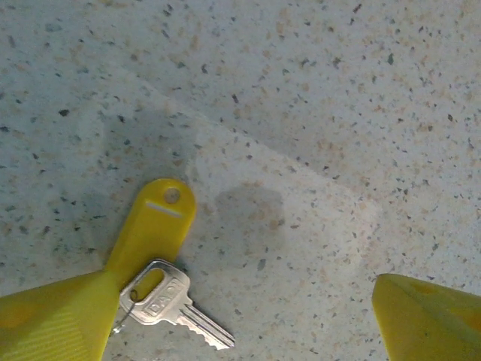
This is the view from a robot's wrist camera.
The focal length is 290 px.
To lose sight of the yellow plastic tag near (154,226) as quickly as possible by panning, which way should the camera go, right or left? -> right
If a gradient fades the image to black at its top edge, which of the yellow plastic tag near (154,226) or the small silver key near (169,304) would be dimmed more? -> the yellow plastic tag
